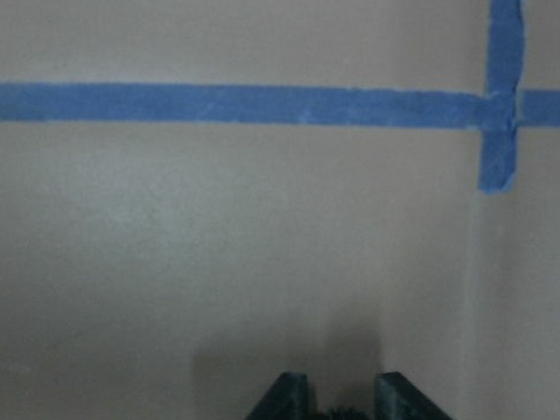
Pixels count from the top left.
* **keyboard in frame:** no
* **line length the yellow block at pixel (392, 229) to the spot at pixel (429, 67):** can't see any yellow block
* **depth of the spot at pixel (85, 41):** 15.9 cm
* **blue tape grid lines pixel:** (214, 102)
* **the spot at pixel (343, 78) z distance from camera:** 15.8 cm
